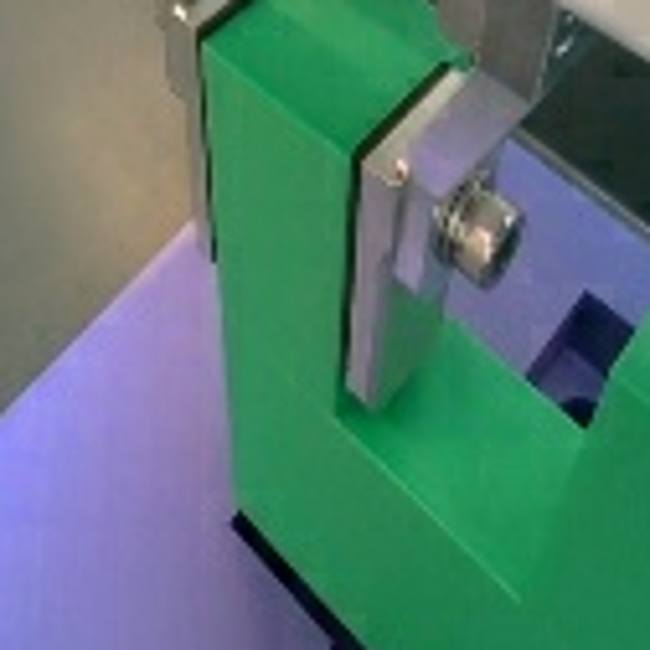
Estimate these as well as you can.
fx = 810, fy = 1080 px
Query: If I'm looking through this camera, how far away is the spot at pixel column 152, row 533?
[1] 7.8 inches
[2] 2.7 inches
[3] 4.6 inches
[4] 1.6 inches
Result: 1
Query: please estimate depth for the spot at pixel column 368, row 533
[1] 12.3 inches
[2] 6.1 inches
[3] 1.5 inches
[4] 3.0 inches
Result: 2
Query: depth check: the spot at pixel column 430, row 317 vs the spot at pixel column 136, row 533, which is farther
[1] the spot at pixel column 430, row 317
[2] the spot at pixel column 136, row 533
Result: 2
Query: What is the distance between the camera and the spot at pixel column 116, row 33?
[1] 57.8 inches
[2] 14.4 inches
[3] 22.9 inches
[4] 36.4 inches
Result: 2
Query: Distance of the spot at pixel column 430, row 317 relative to the spot at pixel column 12, row 368?
[1] 5.4 inches
[2] 7.7 inches
Result: 2
Query: In this picture, how far from the camera is the spot at pixel column 12, row 368?
[1] 11.1 inches
[2] 7.3 inches
Result: 1
Query: Does the spot at pixel column 54, row 188 lie beyond 6 inches of the camera?
[1] Yes
[2] No
Result: 1
Query: What is the direct line distance between the spot at pixel column 136, row 533 and the spot at pixel column 368, row 533?
[1] 4.4 inches
[2] 2.8 inches
Result: 2
